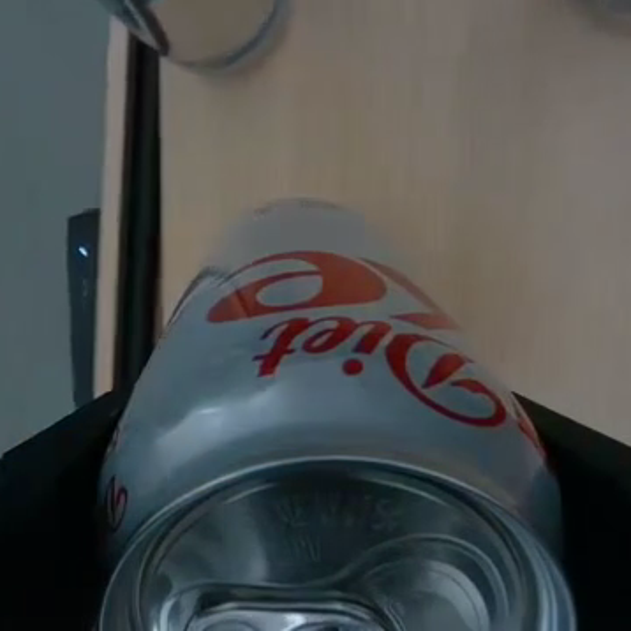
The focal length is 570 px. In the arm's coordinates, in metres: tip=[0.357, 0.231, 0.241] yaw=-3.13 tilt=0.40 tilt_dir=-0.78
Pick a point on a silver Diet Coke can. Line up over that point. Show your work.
Silver Diet Coke can: at (332, 489)
Where the gripper would land: (308, 418)
Gap right in the image ≈ 0.013 m
Gap up in the image ≈ 0.006 m, ignoring height (the point only appears below the landing spot because of the viewpoint)
Image right, in the arm's axes = (cos(yaw), sin(yaw)) = (cos(-3.13), sin(-3.13)) = (-1.000, -0.012)
Image up, in the arm's axes = (-sin(yaw), cos(yaw)) = (0.012, -1.000)
Move = gap right × image right + gap up × image up = 0.013 × (-1.000, -0.012) + 0.006 × (0.012, -1.000) = (-0.013, -0.006) m
New position = tip + move = (0.357, 0.231) + (-0.013, -0.006) = (0.344, 0.225) m
Length of the move = √((-0.013)² + (-0.006)²) = 0.014 m
Lined up before moving (within 0.02 m)? 0.014 < 0.02, so yes
